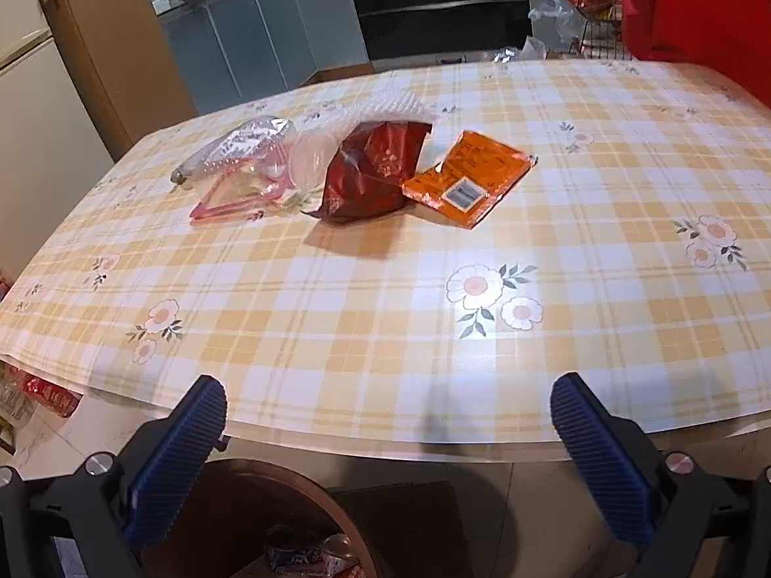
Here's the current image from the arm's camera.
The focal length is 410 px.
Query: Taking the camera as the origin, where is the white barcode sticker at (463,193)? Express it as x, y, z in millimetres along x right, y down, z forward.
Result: (61, -60, 330)
